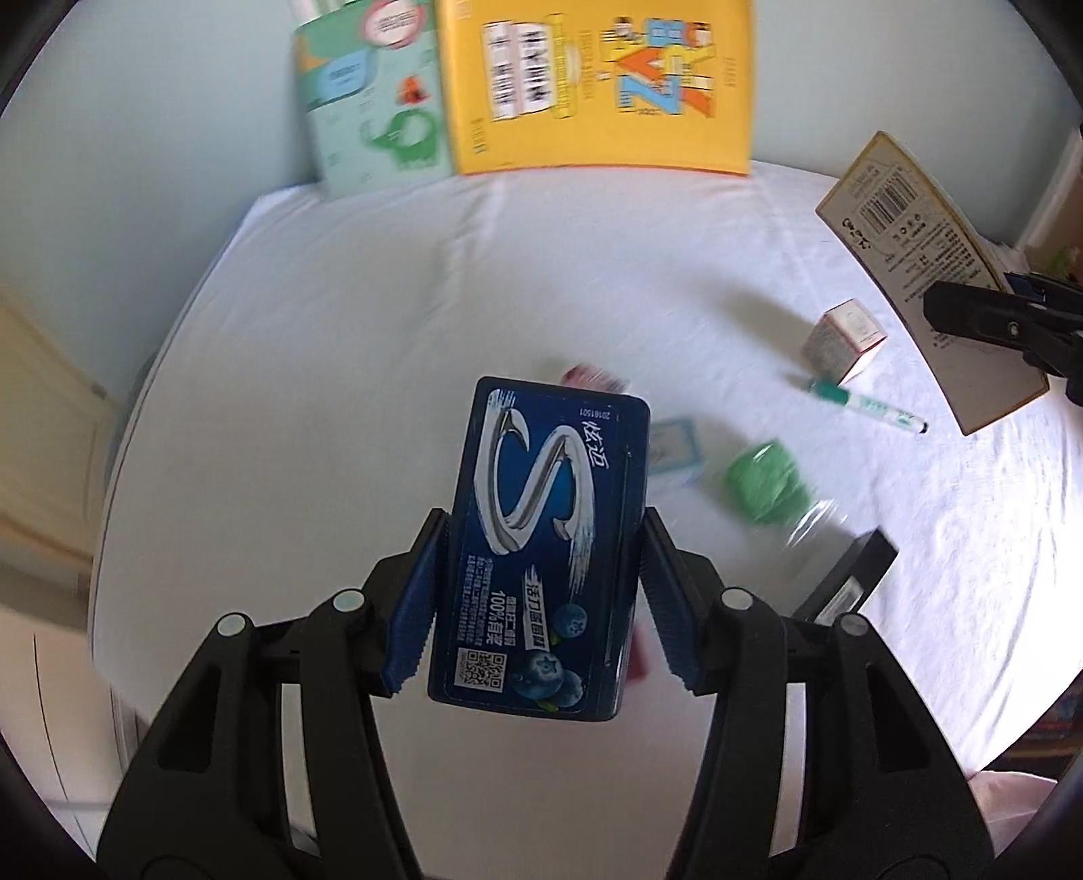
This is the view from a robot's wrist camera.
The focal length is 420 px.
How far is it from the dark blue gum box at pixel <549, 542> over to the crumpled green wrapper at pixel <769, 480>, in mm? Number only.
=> 167
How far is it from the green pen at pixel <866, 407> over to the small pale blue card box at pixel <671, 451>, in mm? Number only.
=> 173
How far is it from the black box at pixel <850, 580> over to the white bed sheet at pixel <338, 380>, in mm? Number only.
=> 361
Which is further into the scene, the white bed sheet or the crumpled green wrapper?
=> white bed sheet
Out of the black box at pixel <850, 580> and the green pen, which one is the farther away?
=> green pen
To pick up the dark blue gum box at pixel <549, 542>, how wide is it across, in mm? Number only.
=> 49
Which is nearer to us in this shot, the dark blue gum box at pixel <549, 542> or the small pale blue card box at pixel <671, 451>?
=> dark blue gum box
